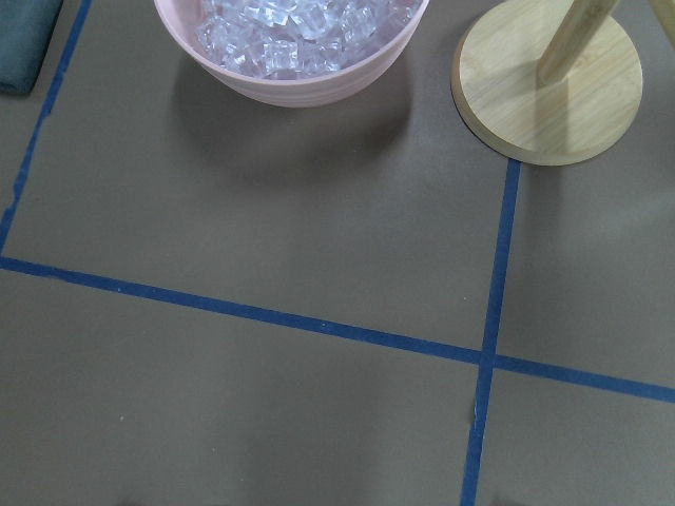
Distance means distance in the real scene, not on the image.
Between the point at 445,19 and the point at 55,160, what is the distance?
35.4 cm

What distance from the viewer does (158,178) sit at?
1.326 ft

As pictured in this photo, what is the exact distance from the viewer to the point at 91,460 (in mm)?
359

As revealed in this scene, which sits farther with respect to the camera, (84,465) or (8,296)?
(8,296)

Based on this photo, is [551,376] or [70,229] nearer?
[551,376]

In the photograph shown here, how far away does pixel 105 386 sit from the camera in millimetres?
370

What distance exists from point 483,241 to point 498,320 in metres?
0.061

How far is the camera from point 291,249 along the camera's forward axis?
0.384m

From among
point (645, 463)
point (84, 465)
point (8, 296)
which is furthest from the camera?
point (8, 296)

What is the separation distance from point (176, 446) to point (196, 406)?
0.031m

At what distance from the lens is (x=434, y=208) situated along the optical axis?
38.4 cm

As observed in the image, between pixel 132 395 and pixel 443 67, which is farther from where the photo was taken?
pixel 443 67

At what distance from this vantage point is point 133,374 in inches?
14.60

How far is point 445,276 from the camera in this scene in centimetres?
37.2

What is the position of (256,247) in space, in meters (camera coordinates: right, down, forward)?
(-0.065, -0.003, 0.386)

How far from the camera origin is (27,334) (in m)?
0.383

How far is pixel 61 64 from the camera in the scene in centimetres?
43.4

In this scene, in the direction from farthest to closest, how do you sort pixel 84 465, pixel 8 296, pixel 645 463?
pixel 8 296
pixel 84 465
pixel 645 463

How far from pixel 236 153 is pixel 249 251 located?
0.085m

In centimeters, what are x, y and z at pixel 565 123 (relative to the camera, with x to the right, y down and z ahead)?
(17.7, -10.0, 38.0)

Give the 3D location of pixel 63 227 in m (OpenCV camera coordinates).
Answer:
(-0.226, -0.020, 0.400)

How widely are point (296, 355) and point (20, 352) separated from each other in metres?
0.218

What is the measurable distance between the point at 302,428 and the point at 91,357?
0.564 ft
